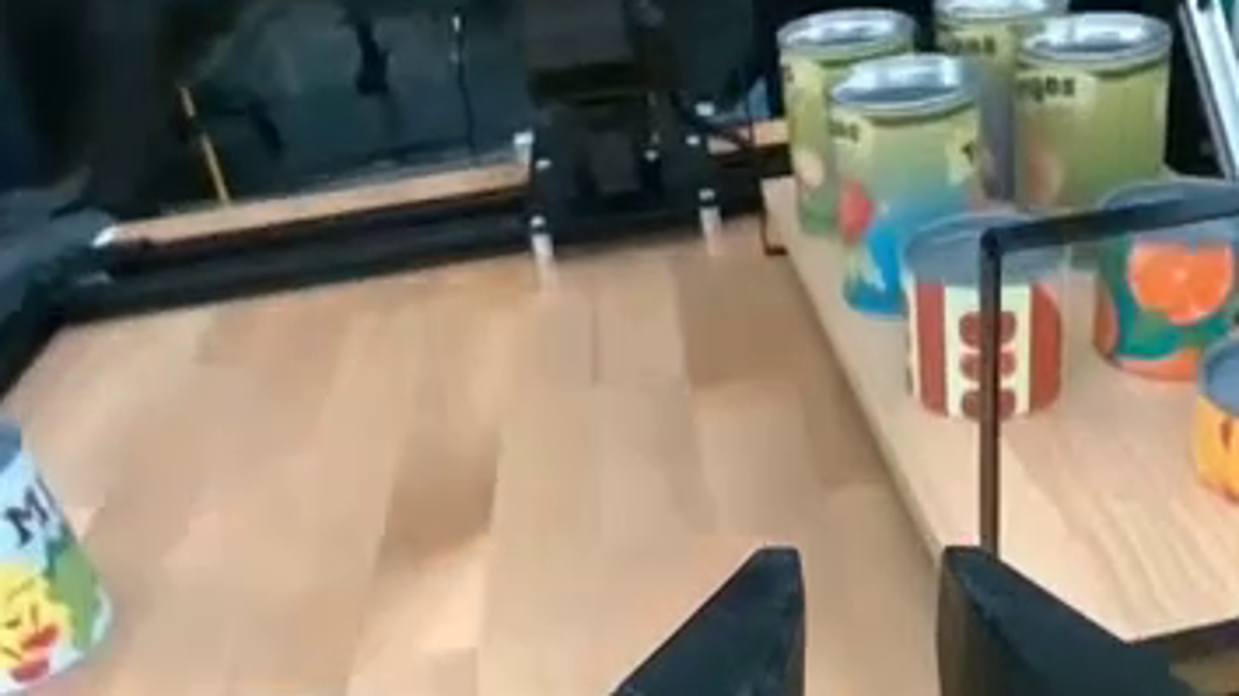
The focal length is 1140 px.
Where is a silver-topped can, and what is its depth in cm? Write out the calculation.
Location: (908, 103)
Edges: (842, 188), (982, 178)
Apparent span = sqrt((982 - 842)^2 + (188 - 178)^2) = 140 px
Actual span: about 5.8 cm
Depth = focal length * actual span / apparent span = 1140 * 5.8 / 140 = 47.2 cm
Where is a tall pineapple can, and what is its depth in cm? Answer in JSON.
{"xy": [838, 36], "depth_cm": 55.6}
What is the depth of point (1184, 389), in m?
0.431
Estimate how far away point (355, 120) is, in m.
3.476
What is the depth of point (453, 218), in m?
0.742
